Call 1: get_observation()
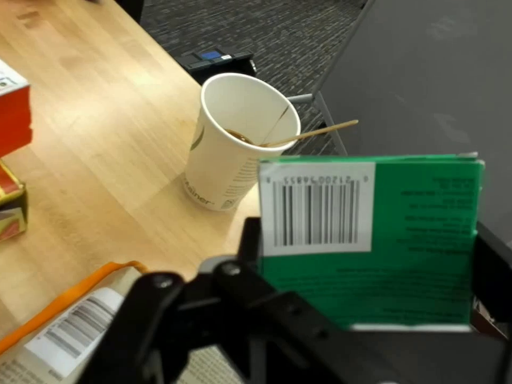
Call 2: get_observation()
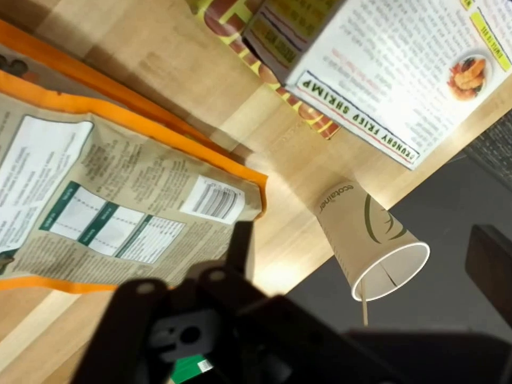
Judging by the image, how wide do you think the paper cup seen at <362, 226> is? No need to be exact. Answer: Best guess: 7 centimetres.
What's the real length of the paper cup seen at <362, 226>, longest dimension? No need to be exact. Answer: I make the paper cup seen at <362, 226> about 13 centimetres.
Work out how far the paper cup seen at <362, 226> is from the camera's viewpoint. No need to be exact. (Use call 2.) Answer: It's 39 centimetres away.
